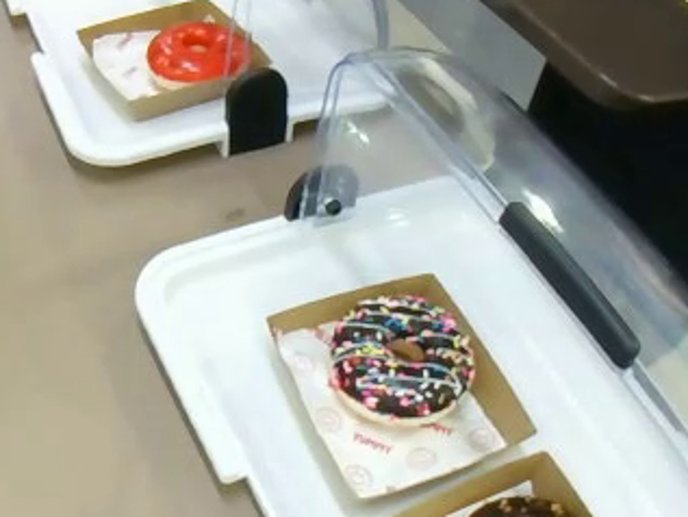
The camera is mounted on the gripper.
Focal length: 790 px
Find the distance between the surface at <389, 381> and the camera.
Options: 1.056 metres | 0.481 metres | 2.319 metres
0.481 metres
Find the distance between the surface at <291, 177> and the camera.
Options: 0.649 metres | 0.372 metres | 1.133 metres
0.649 metres
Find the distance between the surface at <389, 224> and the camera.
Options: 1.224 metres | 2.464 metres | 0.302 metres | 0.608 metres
0.608 metres
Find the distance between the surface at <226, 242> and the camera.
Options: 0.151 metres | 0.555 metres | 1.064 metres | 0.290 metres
0.555 metres
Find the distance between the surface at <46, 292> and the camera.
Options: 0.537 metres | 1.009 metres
0.537 metres
